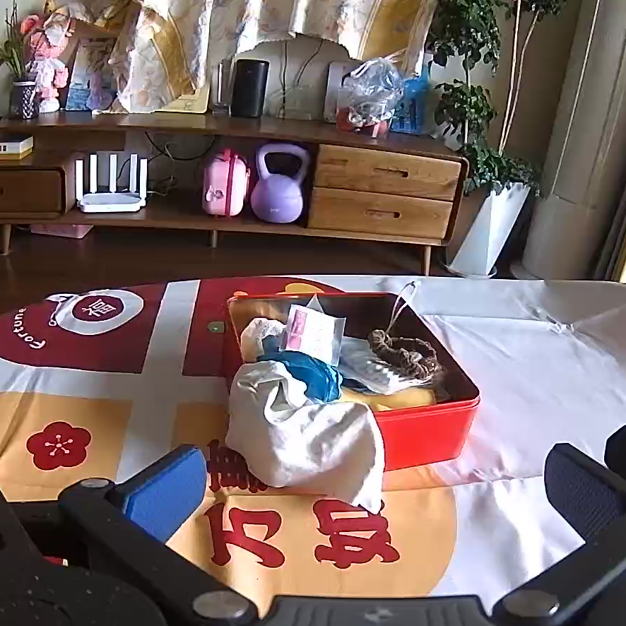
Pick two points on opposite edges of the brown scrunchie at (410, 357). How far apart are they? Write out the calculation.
Real size ≈ 5.8 cm
Opposite edges: (371, 347), (438, 364)
Size in the image = √((438 − 371)² + (364 − 347)²) = 69 px
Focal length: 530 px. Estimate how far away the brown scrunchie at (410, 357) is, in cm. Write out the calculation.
Distance = focal length × real size / size in the image = 530 × 5.8 / 69 = 44.6 cm
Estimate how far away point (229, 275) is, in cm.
168.3
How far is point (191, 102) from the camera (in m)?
1.640
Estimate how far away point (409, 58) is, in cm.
164.7
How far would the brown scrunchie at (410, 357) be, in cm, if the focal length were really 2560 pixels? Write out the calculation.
Distance = focal length × real size / size in the image = 2560 × 5.8 / 69 = 215.2 cm
